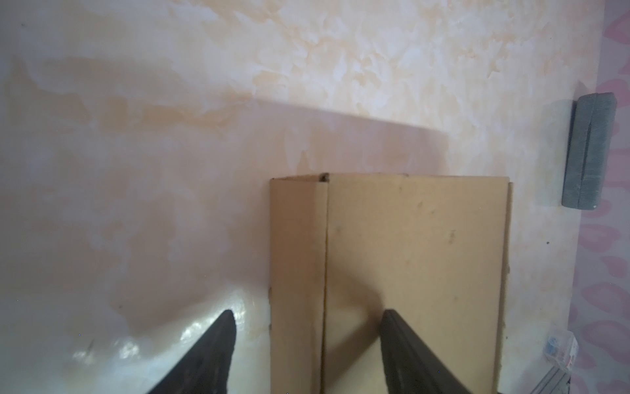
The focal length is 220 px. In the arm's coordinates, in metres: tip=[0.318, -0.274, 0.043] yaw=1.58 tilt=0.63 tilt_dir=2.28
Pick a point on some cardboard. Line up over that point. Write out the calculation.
Cardboard: pixel (379, 241)
Where the gripper would land: (304, 324)
Gap right in the picture ≈ 0.027 m
Gap up in the picture ≈ 0.034 m
Picture right, in the arm's axes = (cos(yaw), sin(yaw)) = (cos(1.58), sin(1.58)) = (-0.009, 1.000)
Picture up, in the arm's axes = (-sin(yaw), cos(yaw)) = (-1.000, -0.009)
Move = gap right × picture right + gap up × picture up = 0.027 × (-0.009, 1.000) + 0.034 × (-1.000, -0.009) = (-0.034, 0.027) m
New position = tip + move = (0.318, -0.274) + (-0.034, 0.027) = (0.284, -0.247) m
Distance to move = √((-0.034)² + 0.027²) = 0.043 m
Lined up before the move (within 0.02 m)? 0.043 ≥ 0.02, so no
